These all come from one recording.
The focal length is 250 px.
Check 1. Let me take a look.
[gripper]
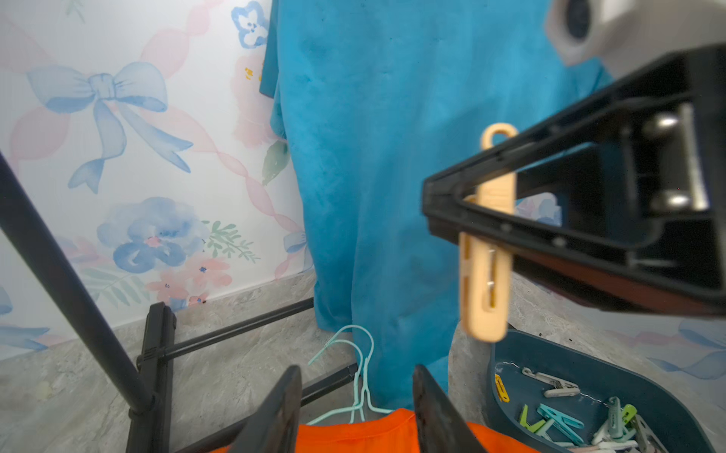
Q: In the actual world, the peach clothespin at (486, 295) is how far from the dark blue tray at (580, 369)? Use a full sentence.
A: Measured in 3D, the distance from the peach clothespin at (486, 295) to the dark blue tray at (580, 369) is 47.9 cm.
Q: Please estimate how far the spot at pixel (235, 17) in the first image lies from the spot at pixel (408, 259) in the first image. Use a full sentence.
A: A straight line from the spot at pixel (235, 17) in the first image to the spot at pixel (408, 259) in the first image would be 43.1 cm long.
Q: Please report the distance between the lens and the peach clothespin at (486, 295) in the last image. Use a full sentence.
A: Relative to the camera, the peach clothespin at (486, 295) in the last image sits at a depth of 9.1 cm.
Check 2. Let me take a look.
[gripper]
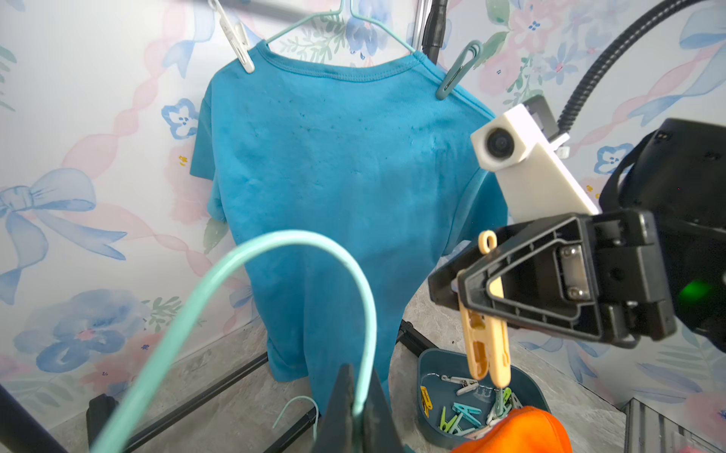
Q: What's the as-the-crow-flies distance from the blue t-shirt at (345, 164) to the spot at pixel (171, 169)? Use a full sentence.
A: The spot at pixel (171, 169) lies at a distance from the blue t-shirt at (345, 164) of about 32.0 cm.
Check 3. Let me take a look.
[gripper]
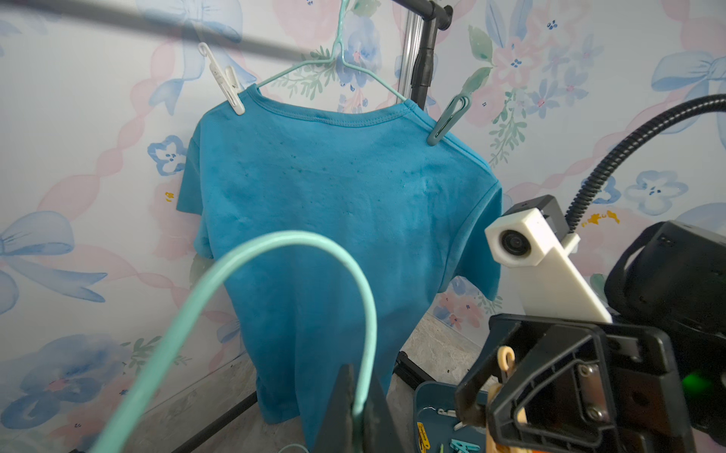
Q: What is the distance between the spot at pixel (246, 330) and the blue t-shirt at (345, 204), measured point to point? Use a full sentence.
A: Between the spot at pixel (246, 330) and the blue t-shirt at (345, 204), the distance is 28.2 cm.
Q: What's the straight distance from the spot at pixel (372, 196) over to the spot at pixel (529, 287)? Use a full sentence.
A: The spot at pixel (529, 287) lies at a distance from the spot at pixel (372, 196) of about 19.2 cm.
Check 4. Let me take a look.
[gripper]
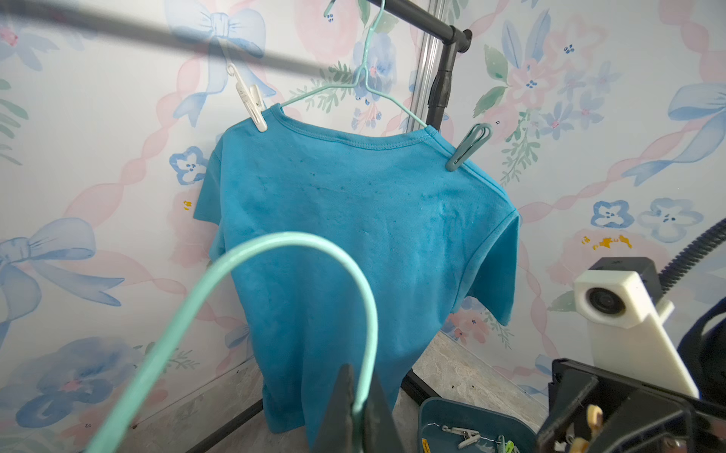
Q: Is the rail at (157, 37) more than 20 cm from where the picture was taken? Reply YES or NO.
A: YES.
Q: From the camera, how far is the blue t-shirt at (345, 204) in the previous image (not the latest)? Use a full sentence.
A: The range from the camera to the blue t-shirt at (345, 204) in the previous image (not the latest) is 33.8 cm.
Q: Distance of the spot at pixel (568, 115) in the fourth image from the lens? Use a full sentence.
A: The z-distance from the camera to the spot at pixel (568, 115) in the fourth image is 53.1 cm.
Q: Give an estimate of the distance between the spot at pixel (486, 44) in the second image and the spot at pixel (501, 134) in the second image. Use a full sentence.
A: Going straight from the spot at pixel (486, 44) in the second image to the spot at pixel (501, 134) in the second image covers 60.0 cm.
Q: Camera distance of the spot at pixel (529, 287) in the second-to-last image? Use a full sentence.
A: In camera coordinates, the spot at pixel (529, 287) in the second-to-last image has a depth of 18.6 cm.
